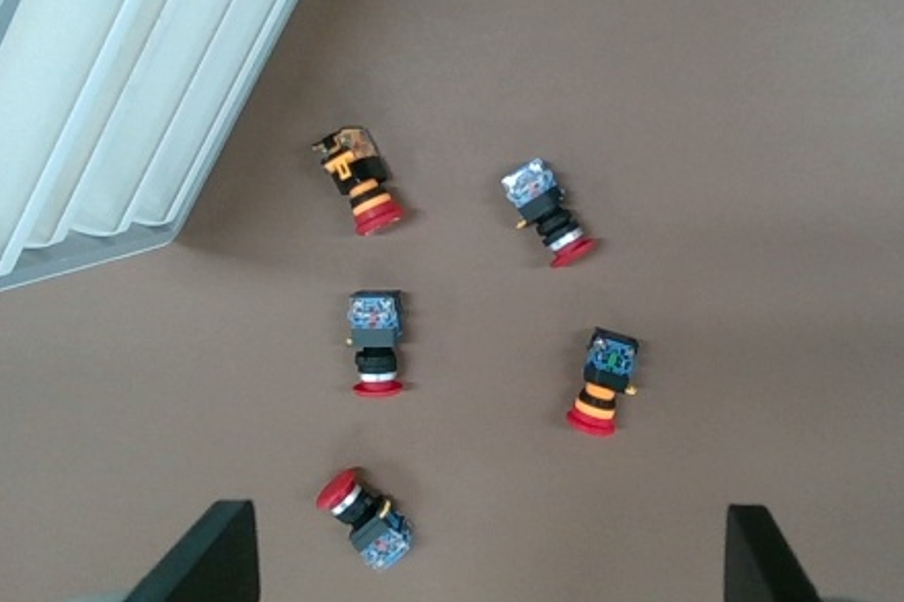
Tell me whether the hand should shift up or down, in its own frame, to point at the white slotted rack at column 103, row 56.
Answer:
up
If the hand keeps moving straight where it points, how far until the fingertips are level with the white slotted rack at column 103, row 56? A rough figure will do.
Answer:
roughly 24 centimeters
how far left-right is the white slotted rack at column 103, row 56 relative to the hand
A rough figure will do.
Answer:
left: 21 centimeters
